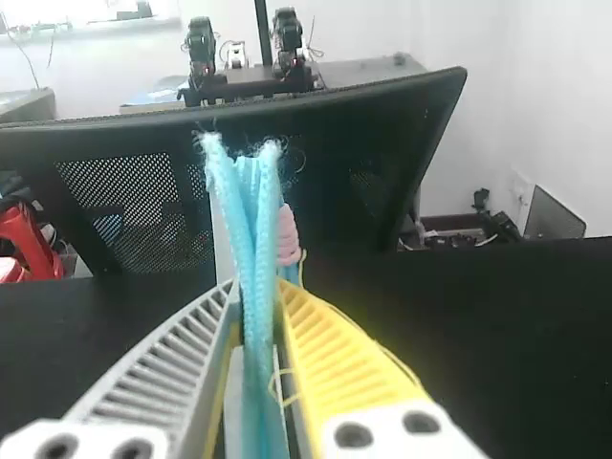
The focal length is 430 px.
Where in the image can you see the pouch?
[244,210]

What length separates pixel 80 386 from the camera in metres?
0.443
